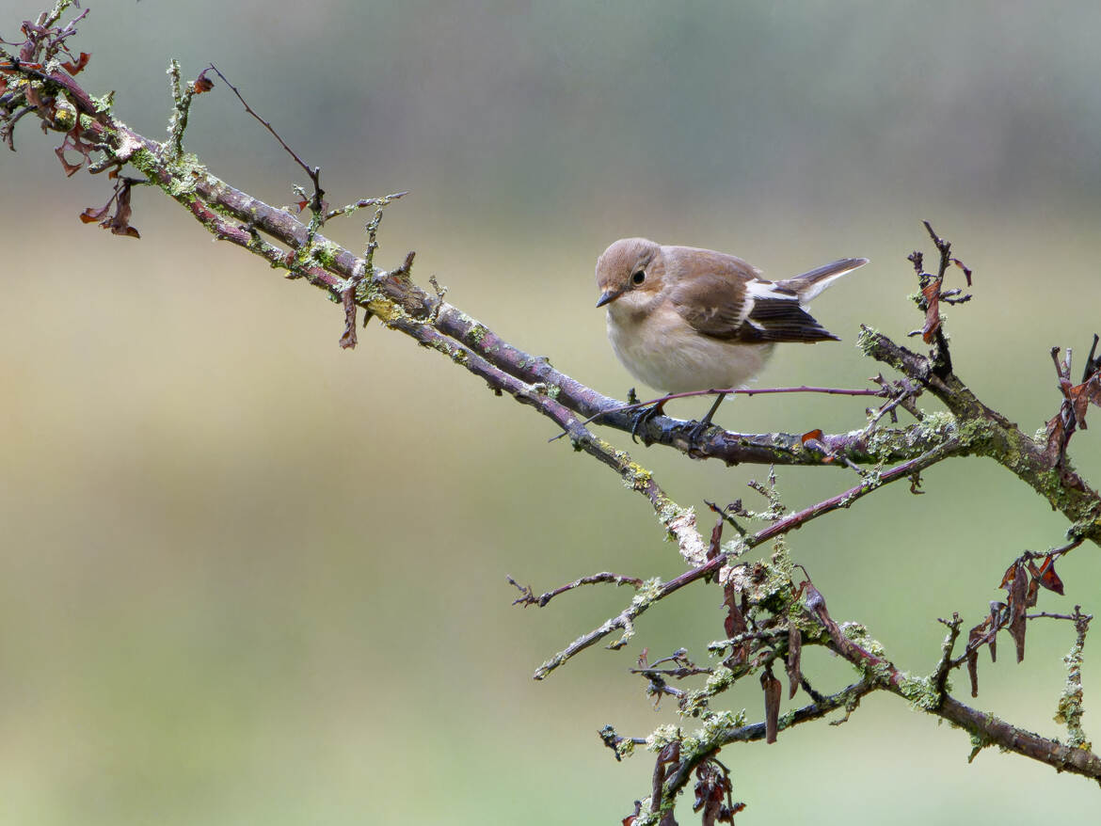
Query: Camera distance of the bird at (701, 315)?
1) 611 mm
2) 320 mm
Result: 1)
